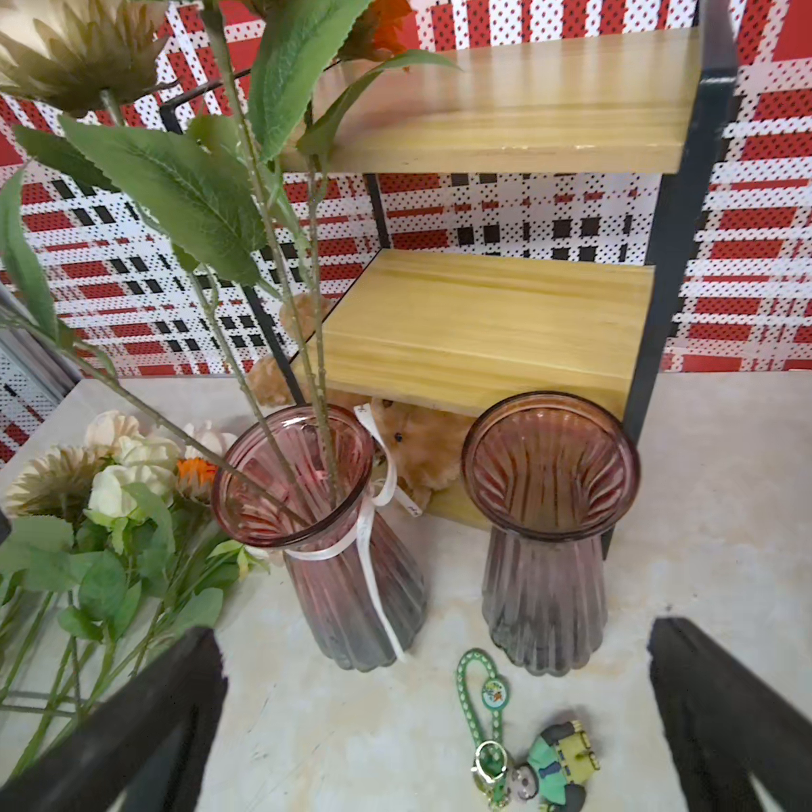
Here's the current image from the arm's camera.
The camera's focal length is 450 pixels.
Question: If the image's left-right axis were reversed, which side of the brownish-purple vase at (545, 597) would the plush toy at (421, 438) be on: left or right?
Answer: right

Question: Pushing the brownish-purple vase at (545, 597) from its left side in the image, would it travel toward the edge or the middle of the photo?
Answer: the edge

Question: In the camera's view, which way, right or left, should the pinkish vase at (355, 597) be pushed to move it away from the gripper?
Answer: left

